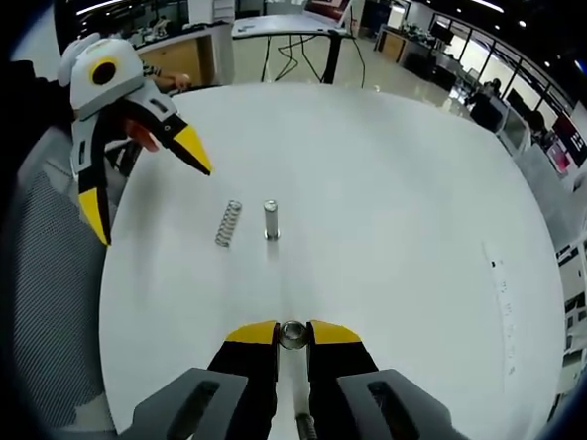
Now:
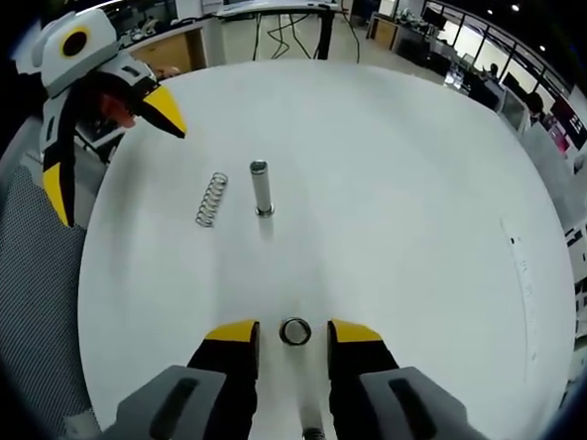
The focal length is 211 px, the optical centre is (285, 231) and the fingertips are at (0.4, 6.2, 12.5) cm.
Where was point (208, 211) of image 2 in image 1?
[225, 233]
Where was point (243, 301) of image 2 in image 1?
[252, 311]
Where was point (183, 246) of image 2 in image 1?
[203, 262]
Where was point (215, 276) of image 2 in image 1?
[230, 289]
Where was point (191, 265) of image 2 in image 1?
[210, 278]
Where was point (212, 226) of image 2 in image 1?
[228, 246]
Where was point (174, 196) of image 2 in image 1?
[193, 217]
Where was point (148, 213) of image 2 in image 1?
[168, 229]
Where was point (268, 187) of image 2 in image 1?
[276, 220]
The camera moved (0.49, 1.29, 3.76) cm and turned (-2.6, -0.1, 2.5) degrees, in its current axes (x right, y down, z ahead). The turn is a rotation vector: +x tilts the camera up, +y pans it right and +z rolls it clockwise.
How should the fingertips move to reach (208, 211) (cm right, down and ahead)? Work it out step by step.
In image 1: (225, 233)
Lens distortion: too large to triangulate
Depth: about 18.3 cm
Right of the camera: about -7.1 cm
Down from the camera: about -1.9 cm
From the fingertips = (right, down, depth) - fingertips = (-7.1, -1.9, 18.3) - (0.4, 6.2, 12.5) = (-7.5, -8.1, 5.8) cm
Between the fingers? no
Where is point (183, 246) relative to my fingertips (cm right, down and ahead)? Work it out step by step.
In image 1: (203, 262)
Lens distortion: too large to triangulate
Depth: about 16.9 cm
Right of the camera: about -8.9 cm
Down from the camera: about 1.3 cm
From the fingertips = (right, down, depth) - fingertips = (-8.9, 1.3, 16.9) - (0.4, 6.2, 12.5) = (-9.3, -4.9, 4.4) cm
Between the fingers? no
